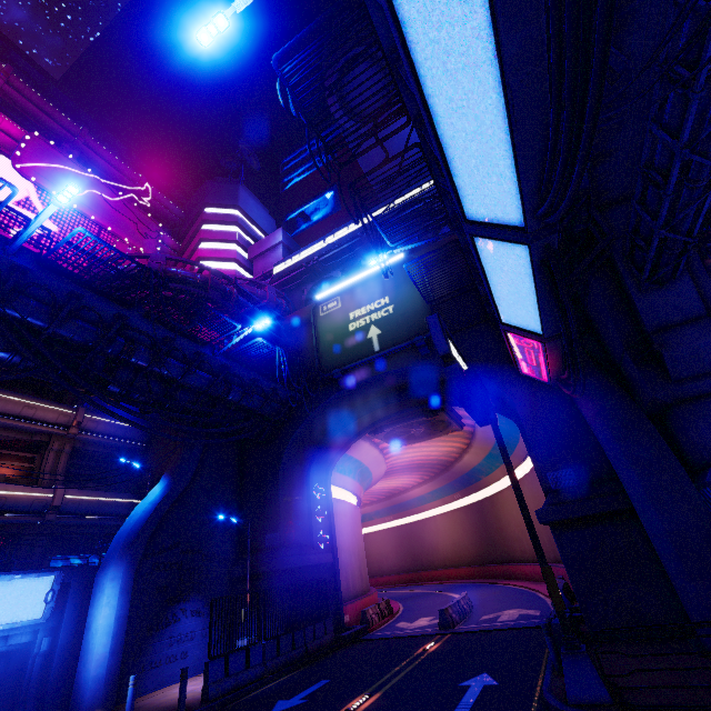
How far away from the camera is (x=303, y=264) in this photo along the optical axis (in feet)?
91.3

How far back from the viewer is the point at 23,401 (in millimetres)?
19219

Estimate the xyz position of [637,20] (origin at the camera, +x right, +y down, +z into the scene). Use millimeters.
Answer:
(6344, -7545, 8008)

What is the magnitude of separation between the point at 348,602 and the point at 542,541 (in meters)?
16.4

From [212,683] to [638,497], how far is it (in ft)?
48.9

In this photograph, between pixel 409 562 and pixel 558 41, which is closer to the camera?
pixel 558 41

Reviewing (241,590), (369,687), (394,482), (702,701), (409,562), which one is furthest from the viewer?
(409,562)

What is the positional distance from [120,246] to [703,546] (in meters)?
35.3

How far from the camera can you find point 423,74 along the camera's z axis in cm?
541

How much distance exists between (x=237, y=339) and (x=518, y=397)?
12.7 m

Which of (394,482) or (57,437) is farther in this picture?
(394,482)

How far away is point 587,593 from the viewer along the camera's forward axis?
38.9 ft

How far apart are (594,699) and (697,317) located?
35.9ft

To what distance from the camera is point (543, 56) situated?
4.57 meters

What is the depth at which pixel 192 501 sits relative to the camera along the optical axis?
18297 millimetres

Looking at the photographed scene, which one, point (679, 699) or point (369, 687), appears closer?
point (679, 699)

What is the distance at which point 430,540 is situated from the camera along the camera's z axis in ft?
161

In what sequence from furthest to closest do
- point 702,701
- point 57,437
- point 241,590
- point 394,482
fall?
1. point 394,482
2. point 57,437
3. point 241,590
4. point 702,701

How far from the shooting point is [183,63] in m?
49.5

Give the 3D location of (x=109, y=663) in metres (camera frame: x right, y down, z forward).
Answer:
(-8.84, 11.08, 12.77)

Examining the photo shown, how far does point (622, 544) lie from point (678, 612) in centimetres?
200

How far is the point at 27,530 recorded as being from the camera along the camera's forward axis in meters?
18.1

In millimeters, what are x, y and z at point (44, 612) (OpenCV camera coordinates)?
(-11416, 9456, 13070)
